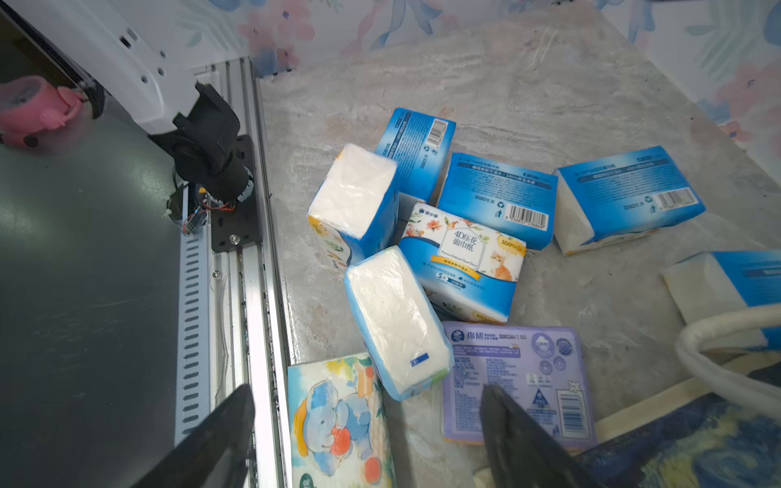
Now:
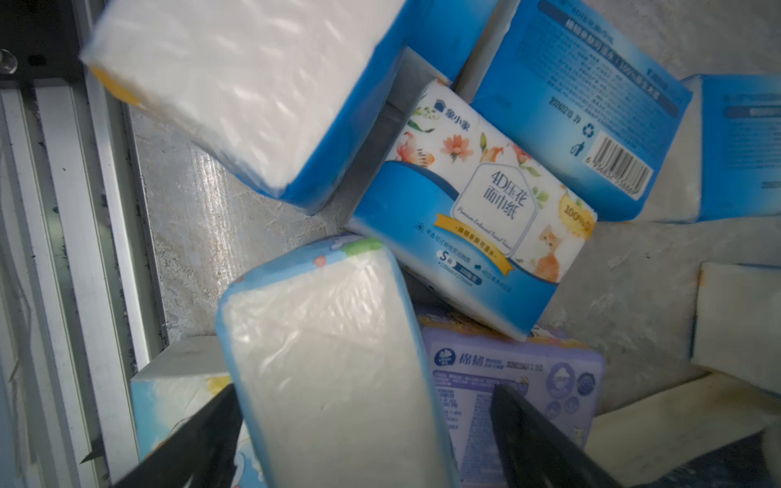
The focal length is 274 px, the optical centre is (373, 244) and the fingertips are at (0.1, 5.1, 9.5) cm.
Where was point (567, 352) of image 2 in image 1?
[543, 328]
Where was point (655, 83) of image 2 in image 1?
[530, 178]
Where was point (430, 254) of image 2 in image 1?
[433, 276]
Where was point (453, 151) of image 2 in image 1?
[432, 227]
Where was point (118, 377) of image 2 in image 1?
[266, 385]
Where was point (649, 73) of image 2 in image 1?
[524, 174]
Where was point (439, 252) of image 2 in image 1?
[437, 274]
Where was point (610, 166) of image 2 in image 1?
[521, 217]
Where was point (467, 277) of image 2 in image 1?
[456, 285]
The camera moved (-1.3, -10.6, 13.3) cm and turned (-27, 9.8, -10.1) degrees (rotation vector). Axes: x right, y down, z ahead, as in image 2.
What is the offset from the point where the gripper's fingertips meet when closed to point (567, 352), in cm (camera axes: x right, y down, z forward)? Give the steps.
Same point in image 1: (543, 328)
Lens distortion: small
With the camera's turn undone = (543, 328) rotated by (27, -9.8, 10.1) degrees = (473, 216)
Parallax in y = 216 - 352 = -136 px
Pixels from centre = 216 - 244 = -28 px
Depth = (focal length * move down - pixels from centre * move ahead) / parallax = (274 * (-10.6) - (-28) * 13.3) / (-136) = (-2904.4 - (-372.4)) / (-136) = -2532 / (-136) = 18.6 cm
Right of the camera ~ 13.2 cm
Down from the camera ~ 6.9 cm
From the fingertips = (right, down, depth) - fingertips = (13.2, 6.9, 18.6) - (0.1, 5.1, 9.5) = (13.1, 1.8, 9.1) cm
Would closing now pinch that exact spot? no
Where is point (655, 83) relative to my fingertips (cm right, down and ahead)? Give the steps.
Same point in image 1: (530, 178)
Lens distortion: small
With the camera's turn undone = (530, 178) rotated by (27, -9.8, 10.1) degrees = (522, 59)
Parallax in x = 522 - 655 = -133 px
Pixels from centre = 522 - 373 = 149 px
Depth = (focal length * move right - pixels from centre * move ahead) / parallax = (274 * (-1.3) - 149 * 13.3) / (-133) = (-356.2 - 1981.7) / (-133) = -2337.9 / (-133) = 17.6 cm
Right of the camera ~ 18.2 cm
Down from the camera ~ -9.6 cm
From the fingertips = (right, down, depth) - fingertips = (18.2, -9.6, 17.6) - (0.1, 5.1, 9.5) = (18.1, -14.7, 8.1) cm
Would closing now pinch that exact spot? no
